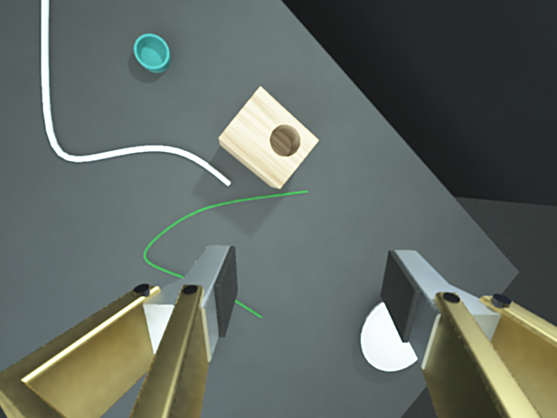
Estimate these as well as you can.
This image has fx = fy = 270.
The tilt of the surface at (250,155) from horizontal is 0°.
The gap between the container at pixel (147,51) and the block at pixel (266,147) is 11.3 centimeters.
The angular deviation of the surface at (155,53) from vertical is 90°.
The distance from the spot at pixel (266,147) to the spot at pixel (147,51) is 20.7 centimeters.
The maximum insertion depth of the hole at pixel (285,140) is 5.4 centimeters.
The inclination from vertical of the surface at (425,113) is 0°.
